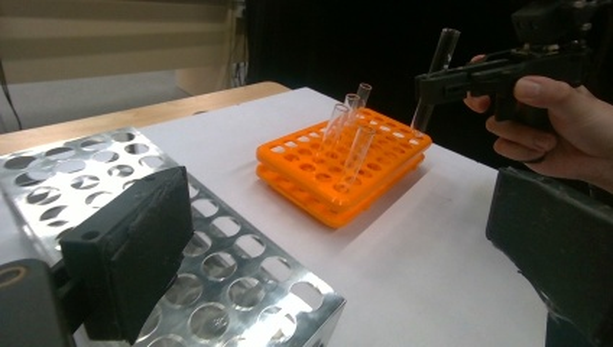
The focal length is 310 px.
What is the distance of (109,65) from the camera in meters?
1.42

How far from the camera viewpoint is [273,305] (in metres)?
0.17

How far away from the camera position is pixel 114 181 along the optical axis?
8.74 inches

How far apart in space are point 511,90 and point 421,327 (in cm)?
21.4

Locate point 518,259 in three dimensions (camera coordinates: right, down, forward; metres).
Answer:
(0.058, 0.023, 0.085)

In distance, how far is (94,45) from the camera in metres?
1.34

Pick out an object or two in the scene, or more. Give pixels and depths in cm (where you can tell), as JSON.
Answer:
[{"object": "tube", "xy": [444, 52]}, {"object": "orange rack", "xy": [317, 180], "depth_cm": 32.5}]

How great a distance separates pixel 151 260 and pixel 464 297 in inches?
11.75

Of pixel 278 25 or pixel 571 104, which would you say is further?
pixel 278 25

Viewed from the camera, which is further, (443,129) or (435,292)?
(443,129)

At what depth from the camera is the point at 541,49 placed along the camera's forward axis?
0.886 feet

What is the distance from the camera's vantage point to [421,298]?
0.28m

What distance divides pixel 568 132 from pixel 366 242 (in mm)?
209

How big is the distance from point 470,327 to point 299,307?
180 millimetres

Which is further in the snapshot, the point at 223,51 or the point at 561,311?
the point at 223,51

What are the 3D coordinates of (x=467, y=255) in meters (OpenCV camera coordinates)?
(0.174, 0.088, 0.336)

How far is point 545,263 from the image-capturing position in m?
0.08

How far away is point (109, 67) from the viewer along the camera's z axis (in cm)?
142.2
